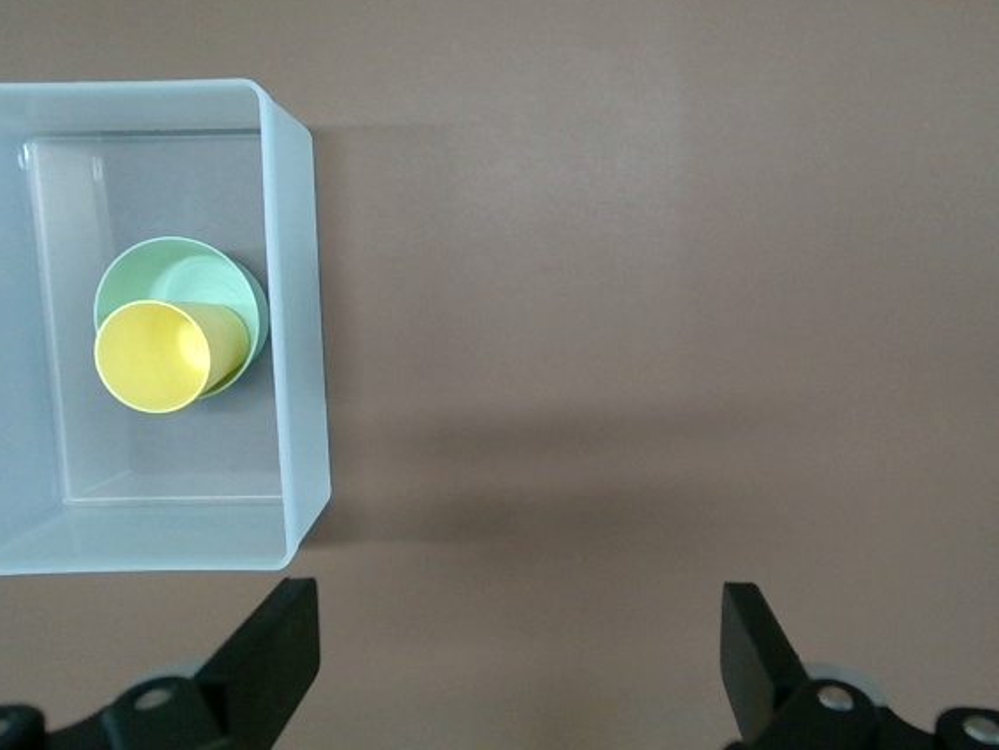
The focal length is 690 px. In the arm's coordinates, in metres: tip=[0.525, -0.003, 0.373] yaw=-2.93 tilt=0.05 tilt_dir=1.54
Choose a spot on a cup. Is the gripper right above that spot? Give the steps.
Cup: at (163, 353)
Spot straight below the gripper: (560, 346)
Error right in the image: about -0.289 m
Error up in the image: about 0.007 m
Image right, in the arm's axes = (cos(yaw), sin(yaw)) = (cos(-2.93), sin(-2.93)) = (-0.978, -0.210)
Image up, in the arm's axes = (-sin(yaw), cos(yaw)) = (0.210, -0.978)
Move = error right * image right + error up * image up = -0.289 * (-0.978, -0.210) + 0.007 * (0.210, -0.978) = (0.284, 0.054) m
Target = tip + move = (0.525, -0.003) + (0.284, 0.054) = (0.809, 0.051) m
Length of the move = sqrt(0.284^2 + 0.054^2) = 0.289 m
Lined up (within 0.02 m)? 0.289 >= 0.02, so no
